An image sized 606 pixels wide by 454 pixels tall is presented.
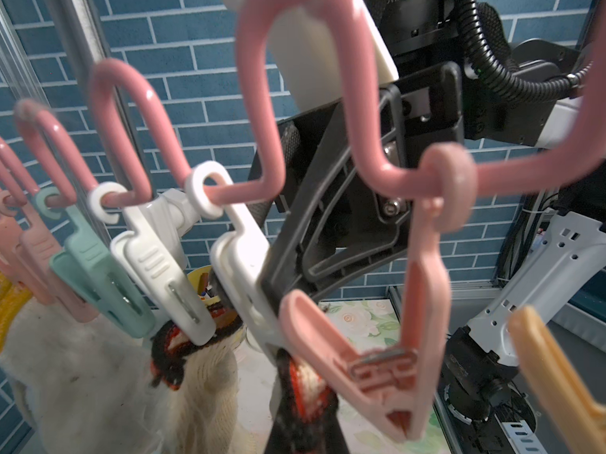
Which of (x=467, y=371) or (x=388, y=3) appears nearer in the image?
(x=388, y=3)

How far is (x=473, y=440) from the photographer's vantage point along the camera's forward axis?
1.287ft

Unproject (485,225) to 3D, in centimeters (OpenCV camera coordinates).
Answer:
(44.9, -0.1, 64.9)

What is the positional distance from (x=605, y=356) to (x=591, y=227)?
410 millimetres

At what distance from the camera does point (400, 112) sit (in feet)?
0.353

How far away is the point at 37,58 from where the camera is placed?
504 mm

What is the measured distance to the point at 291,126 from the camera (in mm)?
128

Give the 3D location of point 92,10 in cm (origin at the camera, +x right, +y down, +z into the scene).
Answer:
(-9.8, -9.5, 13.0)

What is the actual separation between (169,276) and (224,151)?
49.7 cm

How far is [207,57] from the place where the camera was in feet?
1.633

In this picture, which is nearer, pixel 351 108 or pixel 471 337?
pixel 351 108

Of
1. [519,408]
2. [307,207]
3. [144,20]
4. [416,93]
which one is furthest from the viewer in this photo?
[144,20]

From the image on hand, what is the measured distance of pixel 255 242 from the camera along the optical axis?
0.087 metres

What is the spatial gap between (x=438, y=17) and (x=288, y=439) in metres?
0.200

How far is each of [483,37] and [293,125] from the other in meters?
0.126

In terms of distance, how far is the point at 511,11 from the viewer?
485mm

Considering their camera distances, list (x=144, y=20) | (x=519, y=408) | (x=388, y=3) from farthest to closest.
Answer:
(x=144, y=20) → (x=519, y=408) → (x=388, y=3)

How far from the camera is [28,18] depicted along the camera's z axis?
1.574 ft

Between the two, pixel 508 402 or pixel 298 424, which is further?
pixel 508 402

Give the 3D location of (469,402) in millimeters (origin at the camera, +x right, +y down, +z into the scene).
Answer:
(267, 262, 408)

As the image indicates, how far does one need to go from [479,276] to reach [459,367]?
40.8 cm

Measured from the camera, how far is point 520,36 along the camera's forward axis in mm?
501
